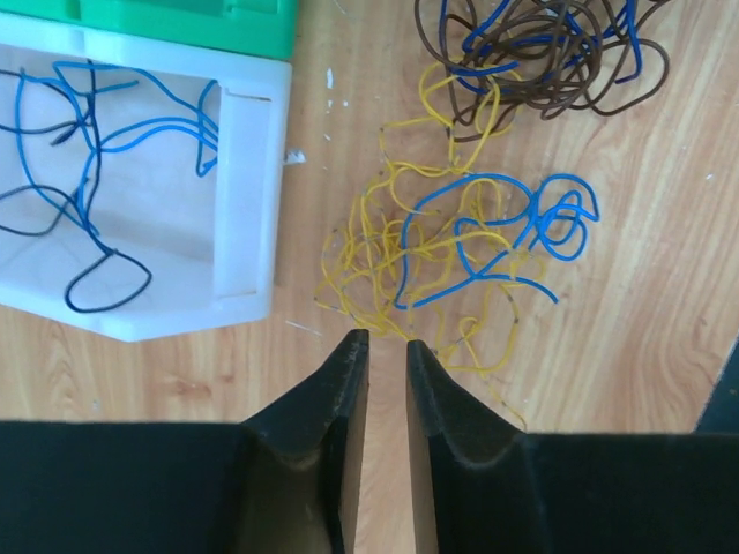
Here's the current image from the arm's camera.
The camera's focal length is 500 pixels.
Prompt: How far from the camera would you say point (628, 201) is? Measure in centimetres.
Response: 21.8

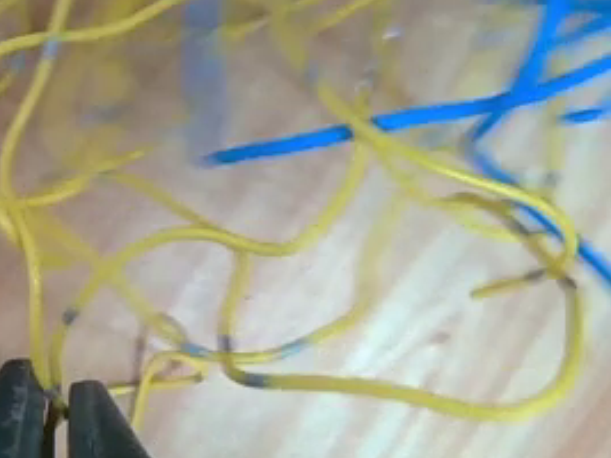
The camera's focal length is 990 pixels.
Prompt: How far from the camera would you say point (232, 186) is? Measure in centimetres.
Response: 17.4

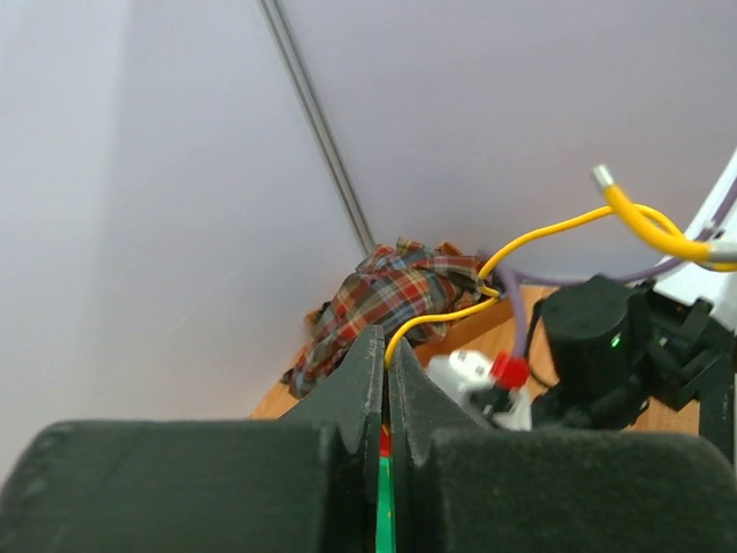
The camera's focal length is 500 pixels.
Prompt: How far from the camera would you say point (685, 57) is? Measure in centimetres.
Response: 66.9

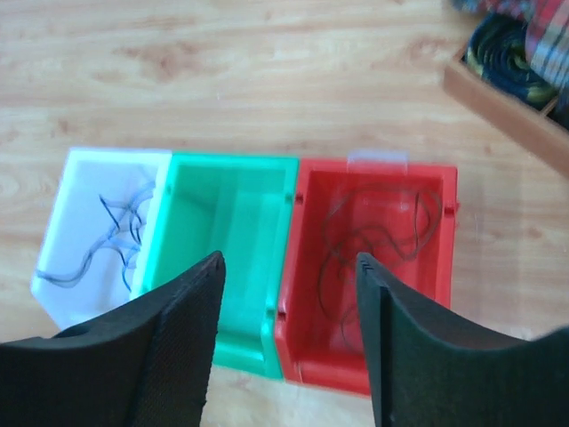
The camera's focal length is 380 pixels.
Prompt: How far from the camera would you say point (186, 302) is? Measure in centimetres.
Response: 9.9

